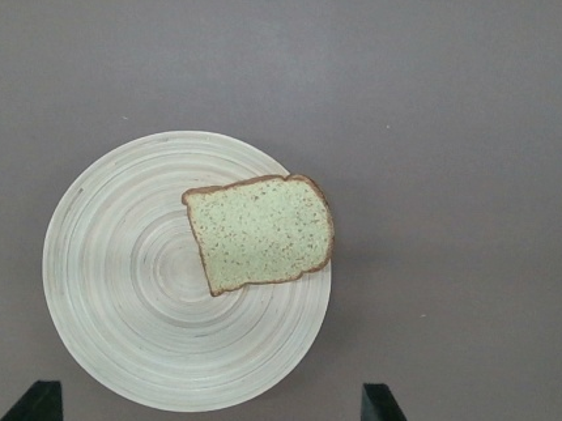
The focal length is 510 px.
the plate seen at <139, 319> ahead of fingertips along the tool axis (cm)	39
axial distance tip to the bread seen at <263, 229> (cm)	35
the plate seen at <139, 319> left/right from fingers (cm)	11 left
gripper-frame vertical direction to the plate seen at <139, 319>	down
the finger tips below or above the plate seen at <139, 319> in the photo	below
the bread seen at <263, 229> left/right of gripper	right
